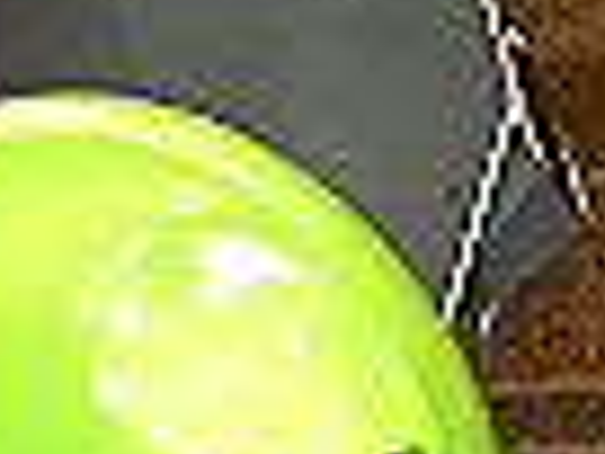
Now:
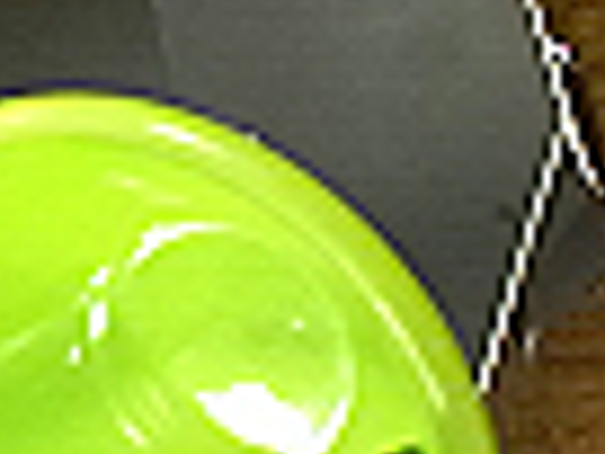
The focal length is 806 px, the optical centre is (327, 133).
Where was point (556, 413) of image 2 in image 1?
[511, 394]
